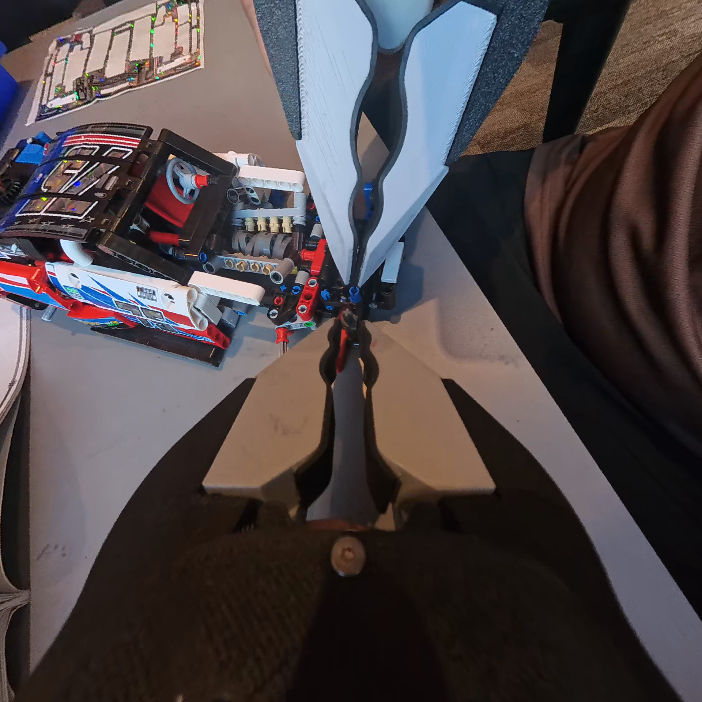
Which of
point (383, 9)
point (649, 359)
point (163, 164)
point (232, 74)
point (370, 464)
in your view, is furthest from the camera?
point (232, 74)

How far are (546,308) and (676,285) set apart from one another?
0.08 m

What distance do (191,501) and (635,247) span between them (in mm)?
256

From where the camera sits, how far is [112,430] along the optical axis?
18.0 centimetres

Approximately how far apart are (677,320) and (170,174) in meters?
0.29

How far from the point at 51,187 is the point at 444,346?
0.730 feet

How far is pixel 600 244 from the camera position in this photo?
0.663ft

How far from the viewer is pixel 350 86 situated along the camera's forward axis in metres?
0.10

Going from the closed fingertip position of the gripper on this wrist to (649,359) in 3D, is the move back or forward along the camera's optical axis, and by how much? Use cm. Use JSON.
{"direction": "forward", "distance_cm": 3.1}

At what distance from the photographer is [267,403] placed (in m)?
0.09

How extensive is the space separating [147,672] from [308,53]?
154 mm

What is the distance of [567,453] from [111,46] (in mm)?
573

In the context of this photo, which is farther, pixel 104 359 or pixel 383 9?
pixel 104 359

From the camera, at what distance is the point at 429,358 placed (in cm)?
16.4

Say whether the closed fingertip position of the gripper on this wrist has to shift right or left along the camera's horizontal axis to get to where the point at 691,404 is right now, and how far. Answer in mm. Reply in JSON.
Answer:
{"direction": "right", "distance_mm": 201}

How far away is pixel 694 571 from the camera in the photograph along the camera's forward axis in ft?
0.60

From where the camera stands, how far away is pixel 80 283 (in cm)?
16.3

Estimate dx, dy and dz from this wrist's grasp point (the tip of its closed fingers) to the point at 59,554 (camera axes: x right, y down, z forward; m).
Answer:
(-0.158, 0.126, 0.008)

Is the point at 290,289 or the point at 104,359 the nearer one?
the point at 290,289

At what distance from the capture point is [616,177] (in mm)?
196

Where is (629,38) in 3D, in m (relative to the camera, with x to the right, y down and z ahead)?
(1.056, -1.188, 1.118)

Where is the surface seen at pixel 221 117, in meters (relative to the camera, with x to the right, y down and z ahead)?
(-0.116, -0.210, 0.264)

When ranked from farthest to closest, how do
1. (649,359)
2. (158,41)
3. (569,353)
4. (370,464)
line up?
(158,41), (569,353), (649,359), (370,464)

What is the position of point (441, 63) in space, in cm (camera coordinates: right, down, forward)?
(3.0, -9.6, 9.8)

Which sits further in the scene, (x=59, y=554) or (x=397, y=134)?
(x=59, y=554)

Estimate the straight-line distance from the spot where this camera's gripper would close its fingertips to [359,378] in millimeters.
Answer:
34

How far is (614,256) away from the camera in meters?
0.19
